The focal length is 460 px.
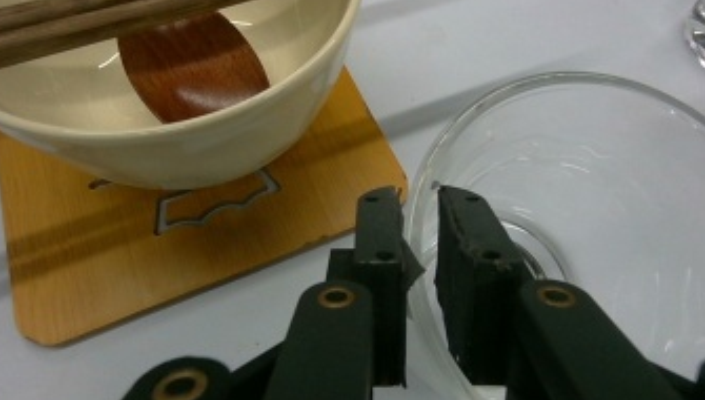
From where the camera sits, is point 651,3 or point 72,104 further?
point 651,3

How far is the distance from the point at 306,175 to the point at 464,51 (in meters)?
0.10

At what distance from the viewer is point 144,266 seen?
16.0 centimetres

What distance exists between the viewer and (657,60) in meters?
0.22

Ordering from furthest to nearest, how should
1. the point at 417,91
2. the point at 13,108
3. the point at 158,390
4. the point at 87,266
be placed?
1. the point at 417,91
2. the point at 87,266
3. the point at 13,108
4. the point at 158,390

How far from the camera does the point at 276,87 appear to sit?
0.11 m

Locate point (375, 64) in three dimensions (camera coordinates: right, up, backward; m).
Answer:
(0.011, 0.063, -0.209)

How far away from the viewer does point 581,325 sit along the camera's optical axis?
0.203ft

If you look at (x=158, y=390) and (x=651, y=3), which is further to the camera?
(x=651, y=3)

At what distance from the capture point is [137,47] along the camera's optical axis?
0.509ft

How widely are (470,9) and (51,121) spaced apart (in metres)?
0.19

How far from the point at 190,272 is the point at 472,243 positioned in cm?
11.0

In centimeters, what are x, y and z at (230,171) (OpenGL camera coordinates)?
(-3.6, 0.9, -14.0)

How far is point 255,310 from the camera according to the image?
158mm

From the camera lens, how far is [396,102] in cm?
20.0

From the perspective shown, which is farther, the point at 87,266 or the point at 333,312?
the point at 87,266

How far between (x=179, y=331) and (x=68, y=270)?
0.143ft

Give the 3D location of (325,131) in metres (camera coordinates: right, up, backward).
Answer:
(-0.011, 0.028, -0.187)

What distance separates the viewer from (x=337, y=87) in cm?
19.8

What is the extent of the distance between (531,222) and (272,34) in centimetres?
12.8

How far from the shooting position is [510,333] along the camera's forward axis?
2.97 inches

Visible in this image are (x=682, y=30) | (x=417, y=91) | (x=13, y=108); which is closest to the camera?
(x=13, y=108)
